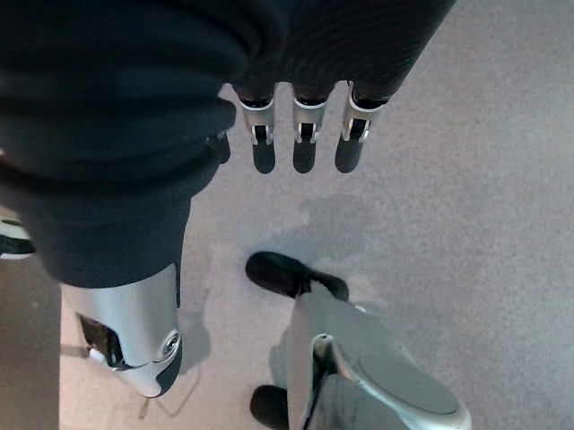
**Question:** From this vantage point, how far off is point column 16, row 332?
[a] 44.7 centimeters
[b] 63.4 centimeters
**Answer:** b

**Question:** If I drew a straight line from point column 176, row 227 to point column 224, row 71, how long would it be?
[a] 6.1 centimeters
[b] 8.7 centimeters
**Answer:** b

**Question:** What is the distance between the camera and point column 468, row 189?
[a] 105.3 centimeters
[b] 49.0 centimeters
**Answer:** b

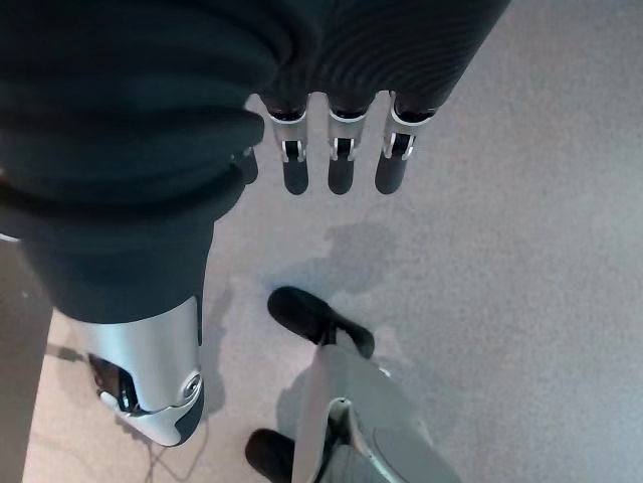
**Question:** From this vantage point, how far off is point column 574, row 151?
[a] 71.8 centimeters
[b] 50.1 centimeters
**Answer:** b

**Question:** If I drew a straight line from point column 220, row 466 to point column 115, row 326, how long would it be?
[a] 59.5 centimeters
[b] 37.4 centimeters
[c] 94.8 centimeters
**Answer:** a

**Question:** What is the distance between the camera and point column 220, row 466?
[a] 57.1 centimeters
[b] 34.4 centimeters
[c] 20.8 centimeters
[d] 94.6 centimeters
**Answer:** a

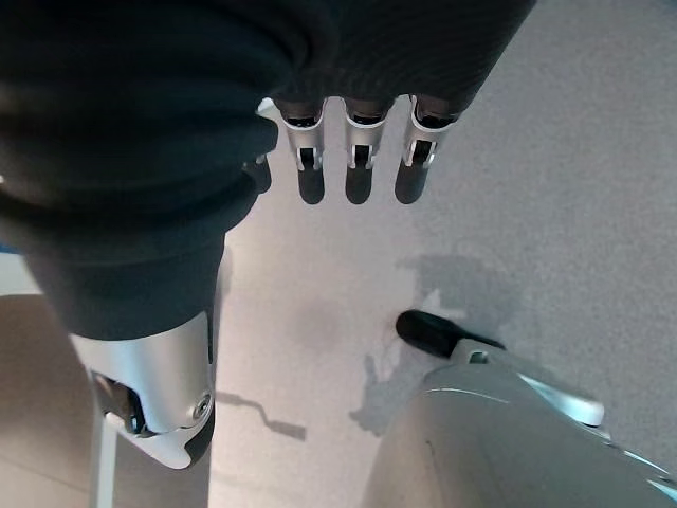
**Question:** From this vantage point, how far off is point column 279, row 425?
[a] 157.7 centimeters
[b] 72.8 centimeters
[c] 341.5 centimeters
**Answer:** b

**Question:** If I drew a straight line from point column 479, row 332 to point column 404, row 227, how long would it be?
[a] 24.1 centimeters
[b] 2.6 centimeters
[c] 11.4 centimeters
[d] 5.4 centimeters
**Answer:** a

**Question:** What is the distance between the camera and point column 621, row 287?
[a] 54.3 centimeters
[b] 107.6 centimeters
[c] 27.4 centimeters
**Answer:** a

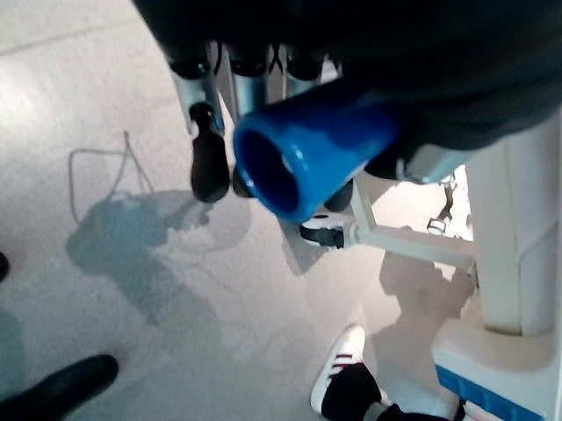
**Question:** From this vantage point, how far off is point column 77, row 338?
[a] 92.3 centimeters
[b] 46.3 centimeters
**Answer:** b

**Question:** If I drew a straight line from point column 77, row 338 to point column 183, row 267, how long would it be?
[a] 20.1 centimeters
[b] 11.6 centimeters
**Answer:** a

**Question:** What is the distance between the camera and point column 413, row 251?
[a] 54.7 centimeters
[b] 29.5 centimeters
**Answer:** a

